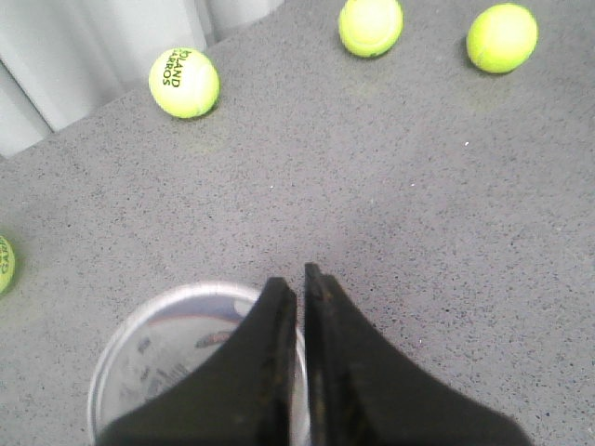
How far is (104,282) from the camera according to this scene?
40.9cm

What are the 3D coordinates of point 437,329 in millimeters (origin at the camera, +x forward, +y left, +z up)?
(371, -112, -103)

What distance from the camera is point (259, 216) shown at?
43.4cm

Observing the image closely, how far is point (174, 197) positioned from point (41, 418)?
0.21 meters

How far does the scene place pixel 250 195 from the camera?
44.6cm

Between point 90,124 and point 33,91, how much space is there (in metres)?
0.07

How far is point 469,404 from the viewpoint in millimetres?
66

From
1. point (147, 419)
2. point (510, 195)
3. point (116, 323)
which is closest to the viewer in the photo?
point (147, 419)

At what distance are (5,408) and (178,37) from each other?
390mm

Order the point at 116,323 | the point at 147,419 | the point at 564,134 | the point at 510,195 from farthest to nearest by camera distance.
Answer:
the point at 564,134, the point at 510,195, the point at 116,323, the point at 147,419

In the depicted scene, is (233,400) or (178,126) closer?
(233,400)

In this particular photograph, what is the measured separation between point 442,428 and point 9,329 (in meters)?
0.43

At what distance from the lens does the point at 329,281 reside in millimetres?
115

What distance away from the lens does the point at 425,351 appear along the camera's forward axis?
36.2 cm

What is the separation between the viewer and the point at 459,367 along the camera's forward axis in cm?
35.5

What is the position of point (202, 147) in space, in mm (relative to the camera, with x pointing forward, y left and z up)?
(480, 101, 58)

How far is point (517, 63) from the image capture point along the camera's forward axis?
0.48 m

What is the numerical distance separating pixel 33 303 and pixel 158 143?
19.1 cm

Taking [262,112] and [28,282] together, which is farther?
[262,112]

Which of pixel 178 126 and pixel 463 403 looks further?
pixel 178 126

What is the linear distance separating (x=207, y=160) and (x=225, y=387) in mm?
416

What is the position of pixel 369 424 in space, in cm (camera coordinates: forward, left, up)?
(6.0, -0.9, -2.9)

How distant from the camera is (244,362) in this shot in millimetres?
77
